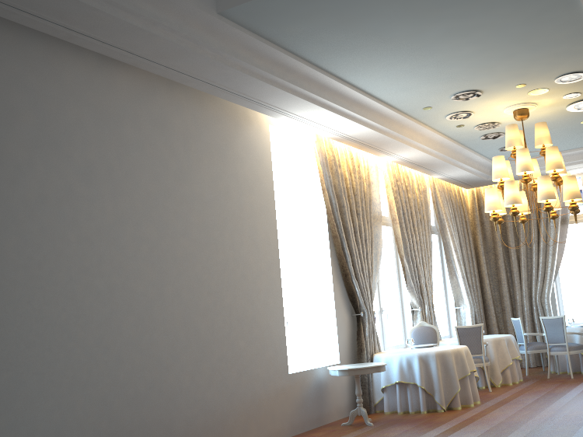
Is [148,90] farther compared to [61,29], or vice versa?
[148,90]

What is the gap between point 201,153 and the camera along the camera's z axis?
7969mm

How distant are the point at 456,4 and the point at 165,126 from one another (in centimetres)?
328

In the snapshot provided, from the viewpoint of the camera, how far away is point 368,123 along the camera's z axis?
9784mm

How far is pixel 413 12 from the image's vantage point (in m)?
6.76

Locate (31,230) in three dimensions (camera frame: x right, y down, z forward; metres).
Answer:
(-2.18, 0.10, 5.88)

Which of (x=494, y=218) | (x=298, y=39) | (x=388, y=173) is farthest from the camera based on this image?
(x=388, y=173)

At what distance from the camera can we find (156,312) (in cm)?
698

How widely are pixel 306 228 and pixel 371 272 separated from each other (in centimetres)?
128

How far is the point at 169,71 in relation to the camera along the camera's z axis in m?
7.12

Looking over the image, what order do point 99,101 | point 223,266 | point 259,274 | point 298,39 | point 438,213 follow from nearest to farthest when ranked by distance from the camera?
point 99,101, point 298,39, point 223,266, point 259,274, point 438,213

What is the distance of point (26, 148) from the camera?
5.96 meters

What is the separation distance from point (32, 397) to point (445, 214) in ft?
33.1

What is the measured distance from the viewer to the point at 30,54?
614 centimetres

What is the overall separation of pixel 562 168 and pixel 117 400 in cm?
682

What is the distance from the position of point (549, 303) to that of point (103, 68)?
11.0 m

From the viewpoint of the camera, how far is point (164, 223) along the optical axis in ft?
23.8

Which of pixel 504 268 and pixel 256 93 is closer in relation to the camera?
pixel 256 93

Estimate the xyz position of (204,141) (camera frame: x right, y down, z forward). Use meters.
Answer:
(-1.00, -0.89, 8.05)

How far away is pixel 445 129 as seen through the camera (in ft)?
36.9

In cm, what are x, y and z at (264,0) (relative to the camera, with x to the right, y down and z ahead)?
(-24, -198, 627)

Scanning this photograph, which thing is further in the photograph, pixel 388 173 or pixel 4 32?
pixel 388 173

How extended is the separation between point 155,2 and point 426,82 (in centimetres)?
408
